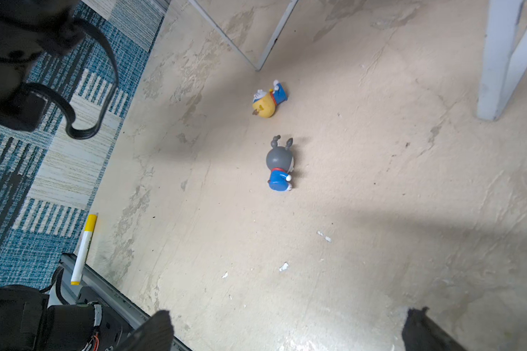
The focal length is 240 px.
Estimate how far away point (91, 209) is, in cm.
57.5
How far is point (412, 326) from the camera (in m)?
0.090
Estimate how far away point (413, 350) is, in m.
0.088
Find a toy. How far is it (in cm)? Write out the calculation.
Location: (265, 103)
Edges: (254, 109), (284, 91)
Apparent size = sqrt((284 - 254)^2 + (109 - 91)^2) = 35 px
Physical size ≈ 4.1 cm
Distance from the camera = focal length * physical size / apparent size = 240 * 4.1 / 35 = 28.1 cm
